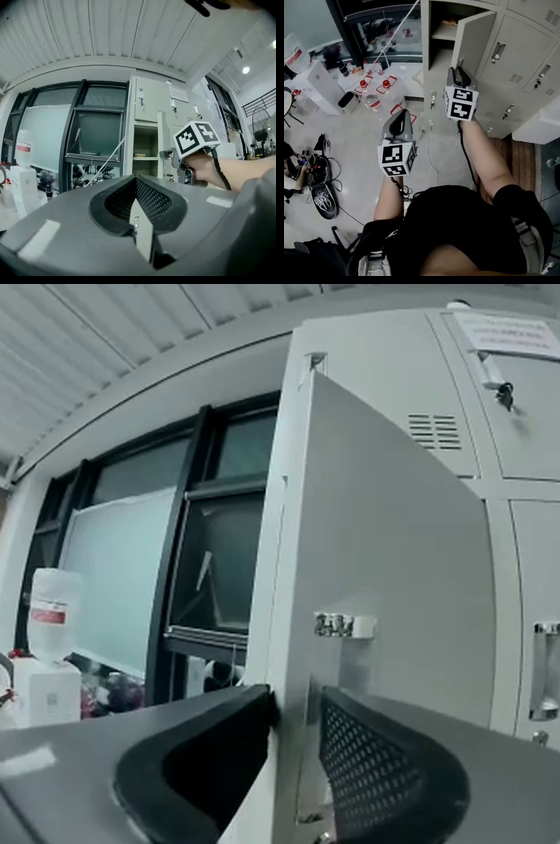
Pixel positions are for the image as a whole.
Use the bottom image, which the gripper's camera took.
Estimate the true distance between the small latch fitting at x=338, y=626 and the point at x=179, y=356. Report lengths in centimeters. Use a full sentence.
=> The small latch fitting at x=338, y=626 and the point at x=179, y=356 are 207 cm apart.
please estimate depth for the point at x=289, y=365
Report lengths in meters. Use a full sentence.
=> Relative to the camera, the point at x=289, y=365 sits at a depth of 0.43 m.
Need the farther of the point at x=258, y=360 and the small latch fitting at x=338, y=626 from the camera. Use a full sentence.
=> Seen from the camera, of the point at x=258, y=360 and the small latch fitting at x=338, y=626 the further one is the point at x=258, y=360.
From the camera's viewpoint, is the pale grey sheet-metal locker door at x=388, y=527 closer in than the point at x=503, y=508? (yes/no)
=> yes
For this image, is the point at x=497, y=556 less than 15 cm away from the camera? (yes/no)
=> no
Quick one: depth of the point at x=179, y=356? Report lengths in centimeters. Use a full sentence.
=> The camera sees the point at x=179, y=356 at a depth of 142 cm.
